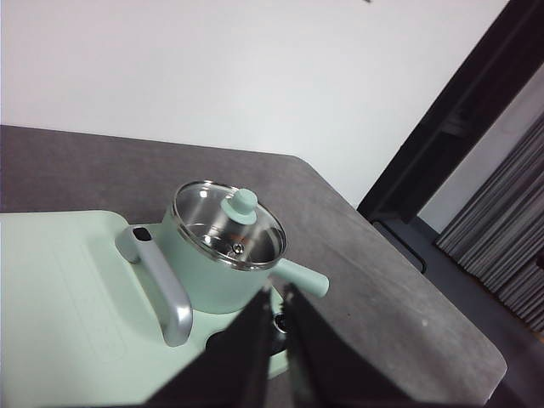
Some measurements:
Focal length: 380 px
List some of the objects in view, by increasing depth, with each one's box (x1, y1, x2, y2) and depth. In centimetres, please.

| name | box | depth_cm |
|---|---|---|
| light green electric stove | [0, 211, 237, 408] | 34.3 |
| green saucepan with lid | [156, 181, 329, 314] | 45.0 |

